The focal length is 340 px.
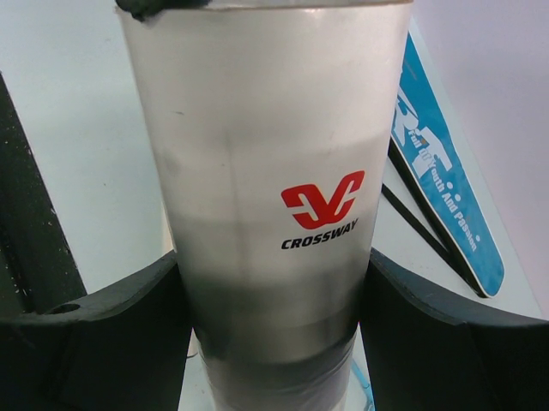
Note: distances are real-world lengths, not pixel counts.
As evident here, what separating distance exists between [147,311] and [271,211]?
4.2 centimetres

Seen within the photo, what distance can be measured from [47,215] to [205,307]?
0.814 feet

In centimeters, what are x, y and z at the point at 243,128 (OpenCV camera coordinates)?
(-0.7, -1.5, 6.5)

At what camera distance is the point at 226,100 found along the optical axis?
0.063 m

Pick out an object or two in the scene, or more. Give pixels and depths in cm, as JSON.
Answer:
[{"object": "tube", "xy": [266, 171], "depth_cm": 7.0}]

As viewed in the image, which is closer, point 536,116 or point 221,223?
point 221,223

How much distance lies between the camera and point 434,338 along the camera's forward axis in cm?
6.6

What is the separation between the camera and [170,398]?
10.3 cm

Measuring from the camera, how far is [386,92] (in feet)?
0.244

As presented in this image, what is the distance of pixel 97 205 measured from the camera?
296 millimetres

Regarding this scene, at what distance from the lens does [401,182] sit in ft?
1.711

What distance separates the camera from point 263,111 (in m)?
0.063

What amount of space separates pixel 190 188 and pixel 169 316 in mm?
47

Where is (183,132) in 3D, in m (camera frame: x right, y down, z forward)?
(-0.020, -0.015, 0.069)

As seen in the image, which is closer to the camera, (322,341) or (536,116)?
(322,341)

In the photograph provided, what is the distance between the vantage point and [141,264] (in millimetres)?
303

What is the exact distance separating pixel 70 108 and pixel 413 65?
560mm

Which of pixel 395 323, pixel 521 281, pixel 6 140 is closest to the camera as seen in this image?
pixel 395 323
